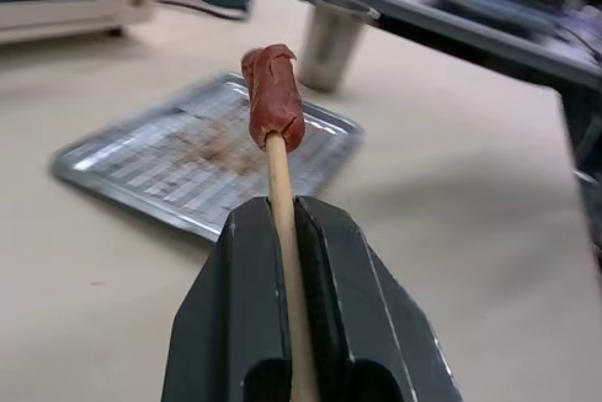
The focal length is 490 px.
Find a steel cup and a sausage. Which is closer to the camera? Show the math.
Steel cup: pixel (334, 41), depth ≈ 47.8 cm
Sausage: pixel (273, 96), depth ≈ 14.3 cm
Depths: 14.3 < 47.8
Answer: sausage
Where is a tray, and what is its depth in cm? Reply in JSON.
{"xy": [90, 159], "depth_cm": 29.0}
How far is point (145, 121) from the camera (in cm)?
34.5
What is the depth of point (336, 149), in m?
0.381
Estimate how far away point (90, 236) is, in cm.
24.3
